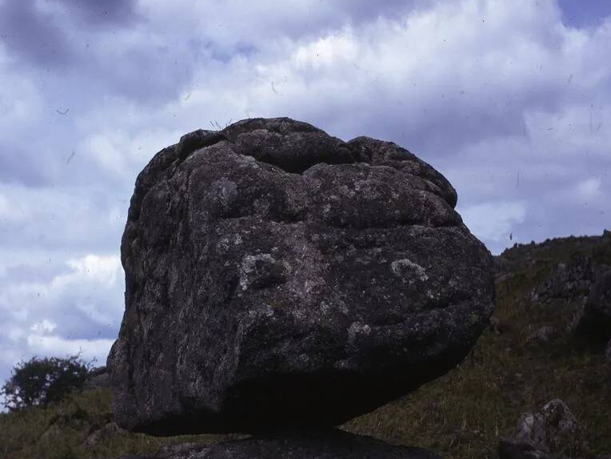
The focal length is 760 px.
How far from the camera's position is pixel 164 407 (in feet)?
29.6

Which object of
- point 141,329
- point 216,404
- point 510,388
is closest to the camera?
point 216,404

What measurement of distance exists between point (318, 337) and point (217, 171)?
2.33 m

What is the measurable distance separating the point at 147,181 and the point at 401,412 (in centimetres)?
928

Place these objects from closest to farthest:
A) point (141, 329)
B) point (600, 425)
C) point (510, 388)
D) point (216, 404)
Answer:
point (216, 404) < point (141, 329) < point (600, 425) < point (510, 388)

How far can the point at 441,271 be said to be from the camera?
829 centimetres

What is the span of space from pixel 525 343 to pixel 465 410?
458 centimetres

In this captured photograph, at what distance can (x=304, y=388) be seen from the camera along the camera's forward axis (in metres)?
7.82

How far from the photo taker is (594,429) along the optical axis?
48.0 feet

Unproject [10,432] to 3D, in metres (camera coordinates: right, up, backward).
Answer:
(-8.40, -5.77, -21.77)

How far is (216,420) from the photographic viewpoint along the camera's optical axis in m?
8.41

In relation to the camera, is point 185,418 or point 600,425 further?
point 600,425

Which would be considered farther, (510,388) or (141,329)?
(510,388)

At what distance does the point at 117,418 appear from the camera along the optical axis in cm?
1029

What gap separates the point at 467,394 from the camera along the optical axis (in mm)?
17845

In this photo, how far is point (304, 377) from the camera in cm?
758

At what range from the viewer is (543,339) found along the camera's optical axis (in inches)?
794

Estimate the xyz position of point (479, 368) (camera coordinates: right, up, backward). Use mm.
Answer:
(4421, -3537, -19392)

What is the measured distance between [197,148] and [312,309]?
3.17 metres

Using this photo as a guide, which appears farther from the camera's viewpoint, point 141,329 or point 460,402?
point 460,402

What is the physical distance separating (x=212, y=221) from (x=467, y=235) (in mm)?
3003

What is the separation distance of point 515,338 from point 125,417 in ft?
45.2

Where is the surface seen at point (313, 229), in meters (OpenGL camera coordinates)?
(0.09, 0.00, -8.22)
